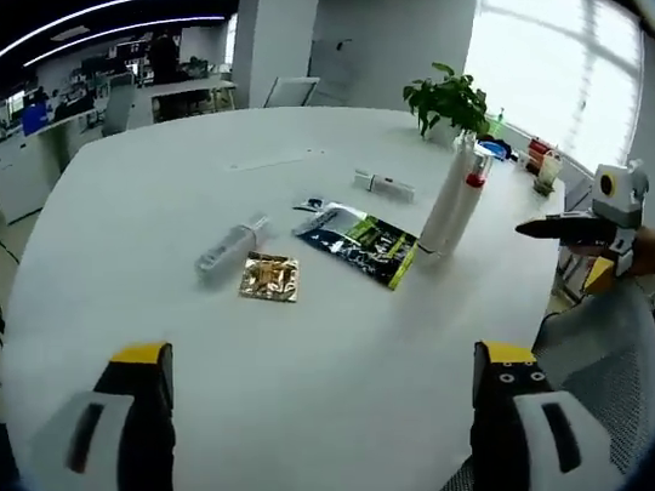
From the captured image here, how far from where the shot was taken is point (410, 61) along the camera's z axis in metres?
2.143

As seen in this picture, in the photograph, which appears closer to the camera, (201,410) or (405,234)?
(201,410)

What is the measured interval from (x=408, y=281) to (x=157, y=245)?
0.339m

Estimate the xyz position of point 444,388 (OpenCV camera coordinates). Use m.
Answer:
(0.115, 0.142, 0.204)

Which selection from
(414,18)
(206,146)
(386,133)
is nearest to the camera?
(206,146)

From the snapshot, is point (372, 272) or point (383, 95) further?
point (383, 95)

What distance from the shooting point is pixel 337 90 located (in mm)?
3039

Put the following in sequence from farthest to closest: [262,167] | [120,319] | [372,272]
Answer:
[262,167]
[372,272]
[120,319]

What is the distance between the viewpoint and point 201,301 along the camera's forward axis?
24.7 cm

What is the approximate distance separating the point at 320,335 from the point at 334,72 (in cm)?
367.2

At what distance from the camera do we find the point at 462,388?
20.3cm

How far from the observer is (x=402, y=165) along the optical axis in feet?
2.091

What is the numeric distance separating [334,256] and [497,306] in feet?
0.798

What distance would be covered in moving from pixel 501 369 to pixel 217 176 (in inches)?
20.21

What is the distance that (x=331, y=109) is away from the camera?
3.815 feet

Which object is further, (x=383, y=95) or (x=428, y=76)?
(x=383, y=95)

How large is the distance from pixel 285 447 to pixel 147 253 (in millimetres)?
284

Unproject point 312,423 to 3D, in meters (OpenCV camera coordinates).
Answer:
(-0.011, 0.147, 0.173)

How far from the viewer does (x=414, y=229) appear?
0.405 metres

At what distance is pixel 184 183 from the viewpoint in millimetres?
426

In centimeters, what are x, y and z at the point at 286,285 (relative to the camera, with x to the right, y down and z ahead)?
(-4.5, 4.5, 28.3)

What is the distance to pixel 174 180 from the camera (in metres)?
0.433

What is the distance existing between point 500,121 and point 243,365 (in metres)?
1.891
